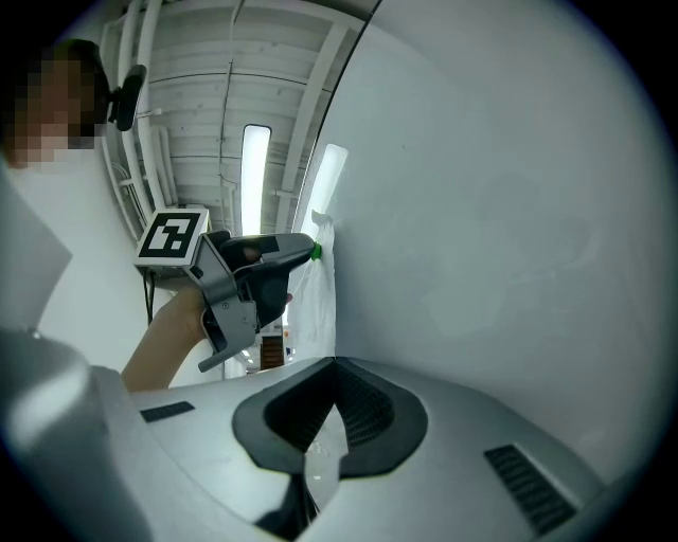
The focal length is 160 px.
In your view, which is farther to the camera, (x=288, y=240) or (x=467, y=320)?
(x=288, y=240)

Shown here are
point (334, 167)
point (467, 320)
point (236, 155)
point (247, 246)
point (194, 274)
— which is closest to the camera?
point (467, 320)

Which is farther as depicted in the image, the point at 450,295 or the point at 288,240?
the point at 288,240

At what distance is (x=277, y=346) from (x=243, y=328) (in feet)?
16.959

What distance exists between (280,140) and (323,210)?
1494 millimetres

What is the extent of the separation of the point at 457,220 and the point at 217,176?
192.7 centimetres

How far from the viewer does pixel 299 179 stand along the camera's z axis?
1500 millimetres

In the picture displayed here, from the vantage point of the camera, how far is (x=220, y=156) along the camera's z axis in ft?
3.539

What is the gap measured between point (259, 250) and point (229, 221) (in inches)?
78.77

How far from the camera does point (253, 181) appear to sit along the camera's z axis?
1.129 meters

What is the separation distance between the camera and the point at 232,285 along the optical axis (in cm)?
12.5

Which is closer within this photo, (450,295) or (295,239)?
(450,295)

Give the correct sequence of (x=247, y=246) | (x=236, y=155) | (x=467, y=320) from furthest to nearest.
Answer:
(x=236, y=155)
(x=247, y=246)
(x=467, y=320)

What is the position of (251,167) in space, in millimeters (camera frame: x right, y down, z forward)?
(-680, -834, 1037)

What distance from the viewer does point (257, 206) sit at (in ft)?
4.330

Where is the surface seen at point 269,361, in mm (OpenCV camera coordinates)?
(-2094, 2696, 4335)

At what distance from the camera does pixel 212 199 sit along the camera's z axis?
1372 mm

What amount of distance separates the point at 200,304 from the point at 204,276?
0.032m

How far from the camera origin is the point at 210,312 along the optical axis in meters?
0.125

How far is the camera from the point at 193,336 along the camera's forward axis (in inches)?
4.58

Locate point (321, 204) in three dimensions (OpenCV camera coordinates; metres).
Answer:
(-0.028, -0.114, 0.253)

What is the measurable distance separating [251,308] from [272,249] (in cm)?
6.6

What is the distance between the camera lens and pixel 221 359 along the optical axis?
0.381ft
